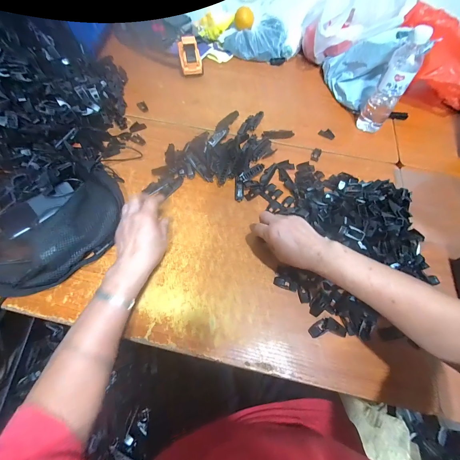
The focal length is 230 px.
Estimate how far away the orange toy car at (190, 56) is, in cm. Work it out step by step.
Edges: (185, 35), (193, 75)
True span ≈ 11.7 cm
Span in the image = √((193 − 185)² + (75 − 35)²) = 41 px
Distance = focal length × true span / span in the image = 230 × 11.7 / 41 = 65.6 cm
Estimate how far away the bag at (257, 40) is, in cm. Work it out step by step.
Edges: (220, 44), (284, 43)
True span ≈ 20.2 cm
Span in the image = √((284 − 220)² + (44 − 43)²) = 64 px
Distance = focal length × true span / span in the image = 230 × 20.2 / 64 = 72.6 cm
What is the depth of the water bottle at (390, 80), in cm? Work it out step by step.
Edges: (427, 26), (362, 131)
True span ≈ 28.3 cm
Span in the image = √((427 − 362)² + (131 − 26)²) = 123 px
Distance = focal length × true span / span in the image = 230 × 28.3 / 123 = 52.9 cm
